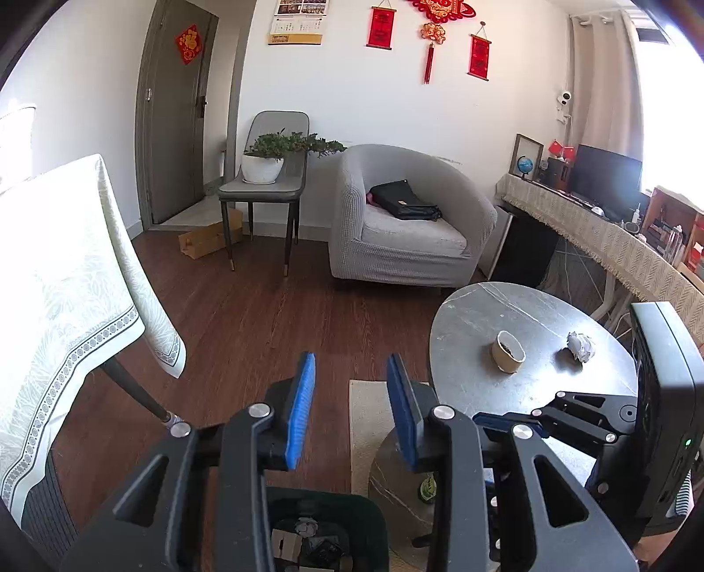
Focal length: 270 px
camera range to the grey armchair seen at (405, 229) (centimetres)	109.3
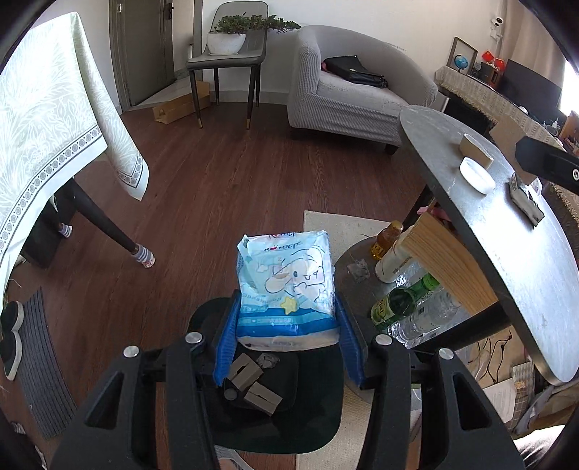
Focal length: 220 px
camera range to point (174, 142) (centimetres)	103.8
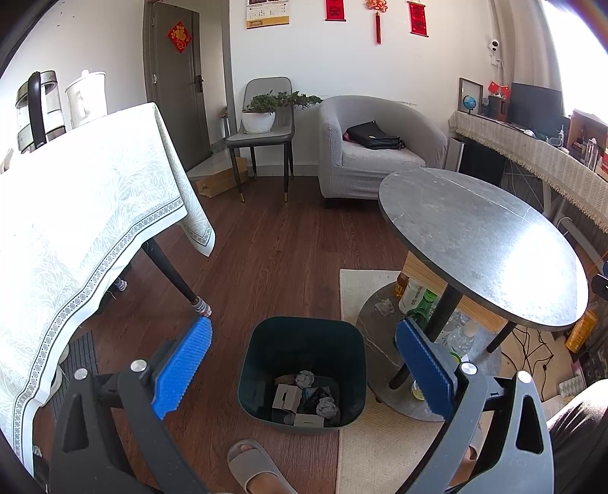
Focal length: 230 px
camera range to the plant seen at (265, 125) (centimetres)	131.6
